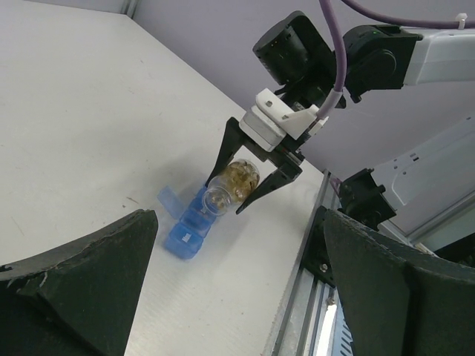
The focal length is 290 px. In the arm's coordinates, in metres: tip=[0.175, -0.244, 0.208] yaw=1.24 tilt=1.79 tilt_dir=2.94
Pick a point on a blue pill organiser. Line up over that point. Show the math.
Blue pill organiser: pixel (185, 239)
Spot straight below the gripper: below the image
Gap right in the image ≈ 0.023 m
Gap up in the image ≈ 0.124 m
Image right, in the arm's axes = (cos(yaw), sin(yaw)) = (cos(1.24), sin(1.24)) = (0.325, 0.946)
Image up, in the arm's axes = (-sin(yaw), cos(yaw)) = (-0.946, 0.325)
Move = gap right · image right + gap up · image up = 0.023 · (0.325, 0.946) + 0.124 · (-0.946, 0.325) = (-0.110, 0.062) m
New position = tip + move = (0.175, -0.244) + (-0.110, 0.062) = (0.065, -0.182) m
Distance to move = √((-0.110)² + 0.062²) = 0.126 m
Lined up before the move (within 0.02 m)? 0.126 ≥ 0.02, so no
